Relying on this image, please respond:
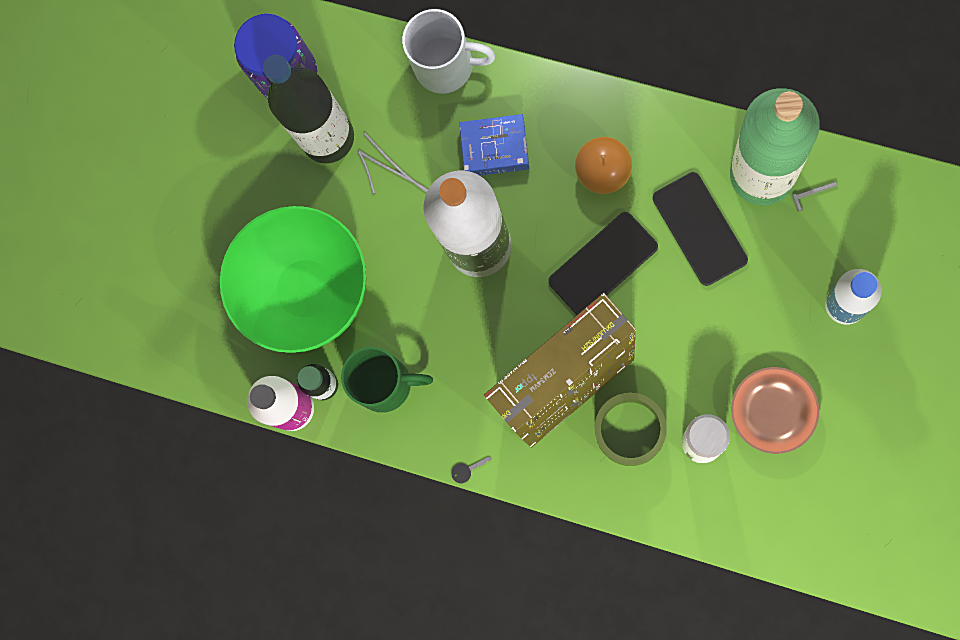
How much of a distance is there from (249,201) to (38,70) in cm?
37.0

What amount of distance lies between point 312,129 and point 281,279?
237 mm

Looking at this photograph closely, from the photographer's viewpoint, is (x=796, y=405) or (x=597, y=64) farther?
(x=597, y=64)

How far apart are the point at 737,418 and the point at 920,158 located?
16.78 inches

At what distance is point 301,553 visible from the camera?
8.868ft

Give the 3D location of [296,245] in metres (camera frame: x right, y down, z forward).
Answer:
(-0.250, -0.102, 1.962)

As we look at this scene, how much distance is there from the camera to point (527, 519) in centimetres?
267.1

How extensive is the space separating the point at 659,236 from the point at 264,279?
53.8 centimetres

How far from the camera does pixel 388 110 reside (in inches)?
78.40

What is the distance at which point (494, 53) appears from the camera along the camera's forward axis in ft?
6.32

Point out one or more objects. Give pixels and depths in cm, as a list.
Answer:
- can (705, 438): 174.9 cm
- bottle (308, 111): 179.0 cm

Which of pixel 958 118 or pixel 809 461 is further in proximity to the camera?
pixel 958 118

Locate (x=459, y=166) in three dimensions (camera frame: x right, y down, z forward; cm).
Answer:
(-2.8, -21.0, 196.9)

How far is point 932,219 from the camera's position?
6.217 feet

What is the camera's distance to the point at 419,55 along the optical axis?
2.00 meters

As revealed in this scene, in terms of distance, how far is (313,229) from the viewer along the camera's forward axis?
6.376 feet

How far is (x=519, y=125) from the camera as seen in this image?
1.94 metres

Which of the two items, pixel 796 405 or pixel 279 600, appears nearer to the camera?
pixel 796 405
